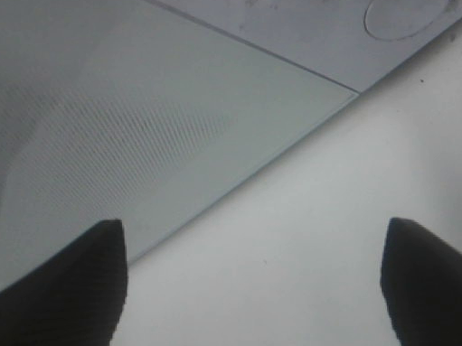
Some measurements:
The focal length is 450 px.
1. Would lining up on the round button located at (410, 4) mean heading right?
yes
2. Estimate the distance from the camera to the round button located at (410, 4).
Along the camera's viewing axis, the round button located at (410, 4) is 179mm out.
